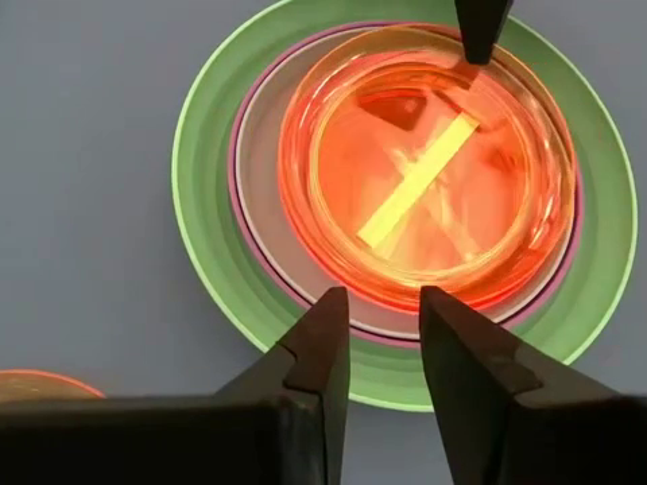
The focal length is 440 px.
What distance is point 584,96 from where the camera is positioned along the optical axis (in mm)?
277

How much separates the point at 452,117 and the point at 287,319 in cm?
16.7

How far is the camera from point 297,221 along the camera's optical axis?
234 millimetres

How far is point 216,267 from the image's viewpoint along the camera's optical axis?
219 millimetres

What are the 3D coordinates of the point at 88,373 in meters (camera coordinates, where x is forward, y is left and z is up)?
(0.228, 0.121, -0.068)

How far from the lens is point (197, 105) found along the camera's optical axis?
0.800ft

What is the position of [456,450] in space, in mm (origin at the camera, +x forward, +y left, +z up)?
(80, -25, -39)

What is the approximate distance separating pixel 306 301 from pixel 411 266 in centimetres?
6.6

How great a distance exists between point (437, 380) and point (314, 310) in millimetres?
29

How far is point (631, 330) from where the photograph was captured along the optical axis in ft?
0.878

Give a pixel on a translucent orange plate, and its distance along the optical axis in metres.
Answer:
(491,191), 0.264 metres

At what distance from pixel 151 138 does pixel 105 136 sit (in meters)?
0.027

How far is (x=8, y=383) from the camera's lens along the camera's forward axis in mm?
216

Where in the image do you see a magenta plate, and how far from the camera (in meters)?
(262, 256), 0.222 meters

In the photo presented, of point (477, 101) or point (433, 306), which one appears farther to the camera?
point (477, 101)

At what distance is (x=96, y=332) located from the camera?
235 mm

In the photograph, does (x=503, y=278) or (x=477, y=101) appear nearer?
(x=503, y=278)

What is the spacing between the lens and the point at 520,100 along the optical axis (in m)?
0.273

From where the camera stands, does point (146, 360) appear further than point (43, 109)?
No
